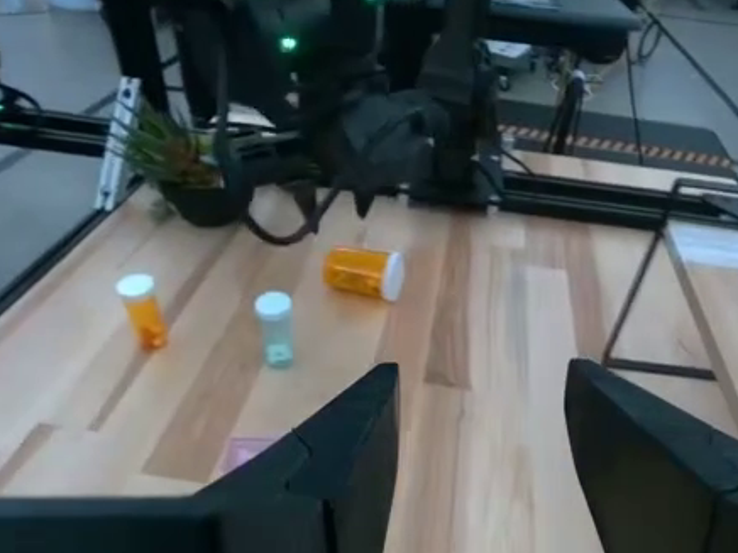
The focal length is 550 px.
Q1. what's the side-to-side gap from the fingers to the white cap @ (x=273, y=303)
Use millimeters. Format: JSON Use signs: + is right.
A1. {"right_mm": -132}

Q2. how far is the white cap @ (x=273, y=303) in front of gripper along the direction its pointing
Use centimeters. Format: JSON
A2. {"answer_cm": 28.9}

